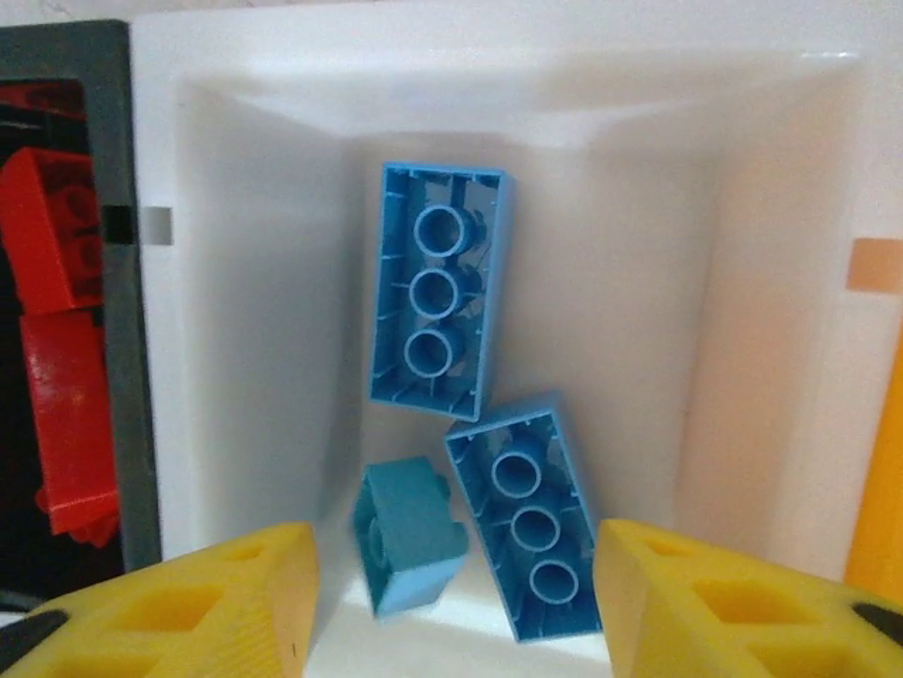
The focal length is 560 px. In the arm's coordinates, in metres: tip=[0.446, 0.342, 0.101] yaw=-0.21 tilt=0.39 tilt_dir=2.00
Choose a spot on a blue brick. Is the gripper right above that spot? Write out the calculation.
Blue brick: pixel (512, 459)
Spot straight below the gripper: (503, 444)
Error right in the picture ~ 0.002 m
Error up in the picture ~ -0.006 m
Picture right, in the arm's axes = (cos(yaw), sin(yaw)) = (cos(-0.21), sin(-0.21)) = (0.978, -0.208)
Picture up, in the arm's axes = (-sin(yaw), cos(yaw)) = (0.208, 0.978)
Move = error right * picture right + error up * picture up = 0.002 * (0.978, -0.208) + (-0.006) * (0.208, 0.978) = (0.001, -0.006) m
Goal = tip + move = (0.446, 0.342) + (0.001, -0.006) = (0.447, 0.336) m
Length of the move = sqrt(0.001**2 + (-0.006)**2) = 0.006 m
Lined up (within 0.02 m)? 0.006 < 0.02, so yes
